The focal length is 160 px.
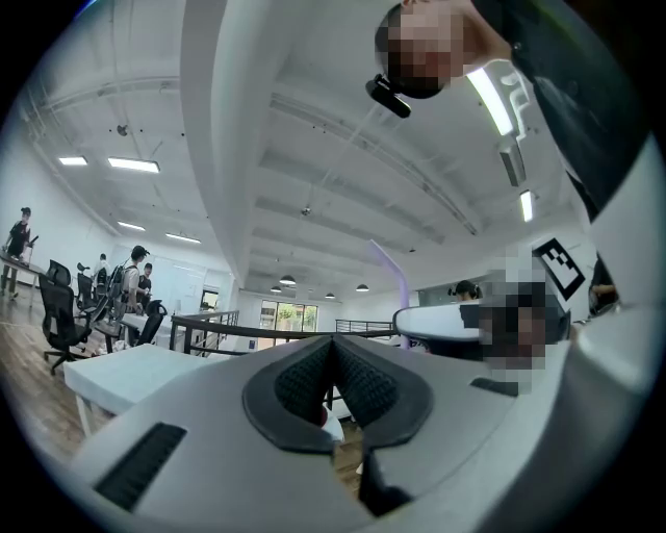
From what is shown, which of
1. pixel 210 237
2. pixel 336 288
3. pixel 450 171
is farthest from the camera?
pixel 336 288

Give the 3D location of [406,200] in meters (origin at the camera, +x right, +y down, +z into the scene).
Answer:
(1.777, -1.529, 3.434)

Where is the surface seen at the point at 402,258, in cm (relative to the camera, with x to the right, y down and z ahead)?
(305.3, -21.9, 655.1)

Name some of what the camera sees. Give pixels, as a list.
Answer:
- straw (404, 293)

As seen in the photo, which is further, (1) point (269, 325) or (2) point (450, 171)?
(1) point (269, 325)

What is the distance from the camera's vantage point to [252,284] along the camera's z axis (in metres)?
7.247

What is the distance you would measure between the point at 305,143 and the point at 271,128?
614 millimetres

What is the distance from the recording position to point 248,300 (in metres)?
6.910

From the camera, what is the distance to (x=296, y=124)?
74.99 inches

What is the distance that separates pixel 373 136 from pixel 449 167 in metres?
1.583

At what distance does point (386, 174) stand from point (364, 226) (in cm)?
210.5

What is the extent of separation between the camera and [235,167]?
144.2 cm

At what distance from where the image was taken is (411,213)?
3.913 meters

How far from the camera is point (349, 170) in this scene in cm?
275.8

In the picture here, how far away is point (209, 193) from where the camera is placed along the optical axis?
48.47 inches

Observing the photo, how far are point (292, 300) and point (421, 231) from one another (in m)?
6.334

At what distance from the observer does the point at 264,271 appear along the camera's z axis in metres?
7.374
